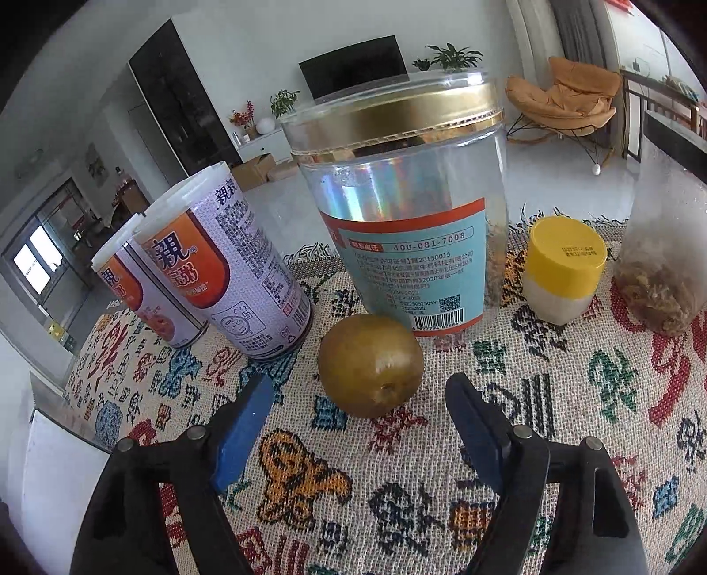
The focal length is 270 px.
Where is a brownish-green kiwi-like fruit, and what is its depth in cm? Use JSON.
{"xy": [370, 365], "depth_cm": 10.4}
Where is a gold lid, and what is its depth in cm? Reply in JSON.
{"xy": [397, 118], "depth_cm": 6.2}
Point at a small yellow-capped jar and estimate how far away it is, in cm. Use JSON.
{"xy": [564, 270], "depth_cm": 9.9}
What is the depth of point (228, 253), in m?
0.116
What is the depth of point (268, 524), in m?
0.101
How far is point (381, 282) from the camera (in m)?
0.110
